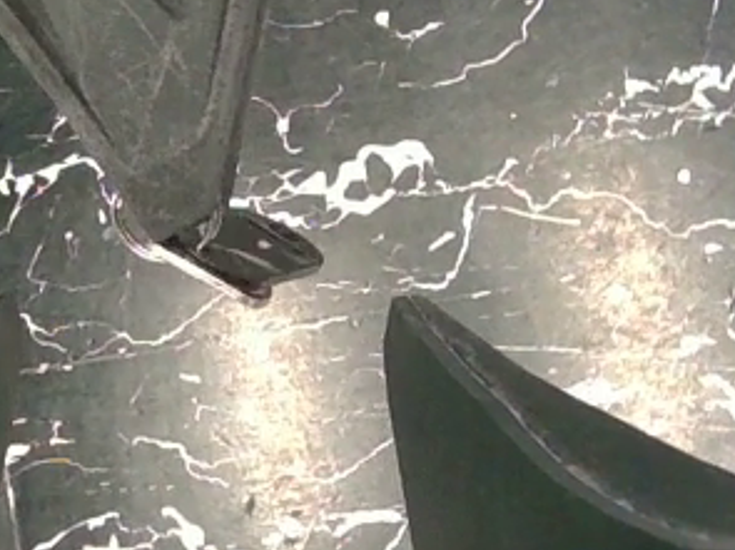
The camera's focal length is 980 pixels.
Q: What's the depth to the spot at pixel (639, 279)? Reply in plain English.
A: The spot at pixel (639, 279) has a depth from the camera of 374 mm.
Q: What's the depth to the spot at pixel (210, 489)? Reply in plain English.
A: The spot at pixel (210, 489) has a depth from the camera of 397 mm.
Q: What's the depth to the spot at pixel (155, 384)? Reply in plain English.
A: The spot at pixel (155, 384) has a depth from the camera of 400 mm.
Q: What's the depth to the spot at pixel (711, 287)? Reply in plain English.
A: The spot at pixel (711, 287) has a depth from the camera of 371 mm.
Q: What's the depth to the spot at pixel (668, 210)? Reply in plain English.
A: The spot at pixel (668, 210) has a depth from the camera of 373 mm.
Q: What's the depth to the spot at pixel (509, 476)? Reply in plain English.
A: The spot at pixel (509, 476) has a depth from the camera of 95 mm.
